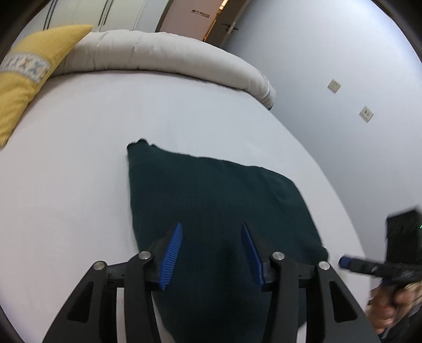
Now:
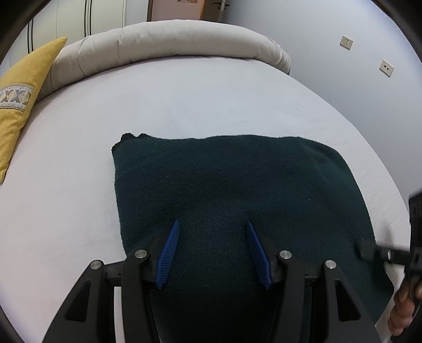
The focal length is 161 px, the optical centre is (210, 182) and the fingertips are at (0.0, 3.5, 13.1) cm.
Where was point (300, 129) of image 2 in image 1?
[264, 161]
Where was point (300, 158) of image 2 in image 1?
[263, 185]
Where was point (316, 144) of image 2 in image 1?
[275, 174]
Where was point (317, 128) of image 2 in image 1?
[277, 160]
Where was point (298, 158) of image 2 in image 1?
[261, 184]
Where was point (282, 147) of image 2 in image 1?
[249, 174]
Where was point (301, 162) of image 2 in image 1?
[263, 187]
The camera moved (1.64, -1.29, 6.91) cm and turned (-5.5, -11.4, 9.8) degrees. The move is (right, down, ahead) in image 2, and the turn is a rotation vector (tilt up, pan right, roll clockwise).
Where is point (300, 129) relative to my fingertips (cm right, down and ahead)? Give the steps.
Match in image 1: (264, 161)
Lens distortion: too large to triangulate
Estimated depth ≈ 22.4 cm
Right of the camera ≈ 14.6 cm
Down from the camera ≈ -8.5 cm
Offset = (right, down, depth) - fingertips = (14.6, -8.5, 22.4) - (0.0, 3.5, 13.1) = (14.6, -12.0, 9.3) cm
Between the fingers? no
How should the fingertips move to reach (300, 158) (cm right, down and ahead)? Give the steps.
Match in image 1: (263, 185)
Lens distortion: too large to triangulate
Estimated depth ≈ 15.2 cm
Right of the camera ≈ 9.6 cm
Down from the camera ≈ -2.5 cm
Offset = (right, down, depth) - fingertips = (9.6, -2.5, 15.2) - (0.0, 3.5, 13.1) = (9.6, -6.0, 2.1) cm
Between the fingers? no
